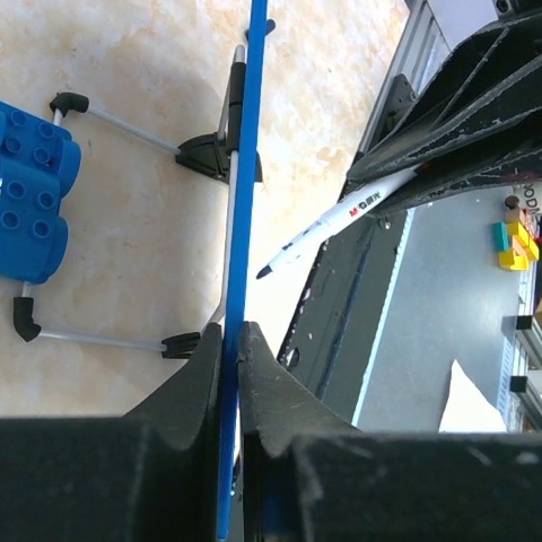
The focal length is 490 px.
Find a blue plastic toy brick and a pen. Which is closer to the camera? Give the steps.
Blue plastic toy brick: at (7, 228), depth: about 23.7 cm
Pen: at (363, 200), depth: about 19.6 cm
Depths: 19.6 < 23.7
Answer: pen
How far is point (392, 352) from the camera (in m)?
0.56
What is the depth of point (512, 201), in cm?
91.1
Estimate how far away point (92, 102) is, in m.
0.33
